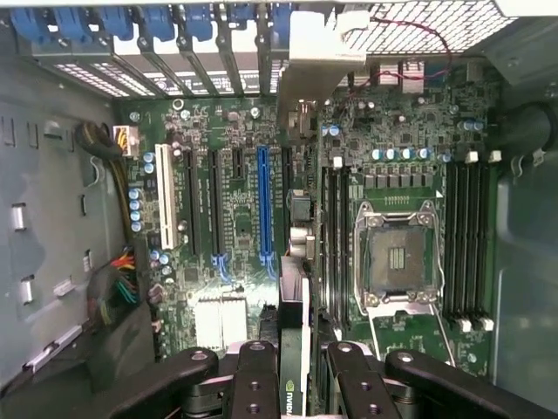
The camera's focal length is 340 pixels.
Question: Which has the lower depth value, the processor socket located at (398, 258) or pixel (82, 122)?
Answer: pixel (82, 122)

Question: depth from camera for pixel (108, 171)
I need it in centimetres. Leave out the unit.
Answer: 27.1

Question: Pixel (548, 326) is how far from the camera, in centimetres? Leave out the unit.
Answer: 25.3

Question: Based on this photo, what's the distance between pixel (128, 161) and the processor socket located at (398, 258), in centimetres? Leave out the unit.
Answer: 24.9

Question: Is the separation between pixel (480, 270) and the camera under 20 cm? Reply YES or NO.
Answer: NO

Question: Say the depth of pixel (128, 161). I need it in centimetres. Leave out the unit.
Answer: 28.8

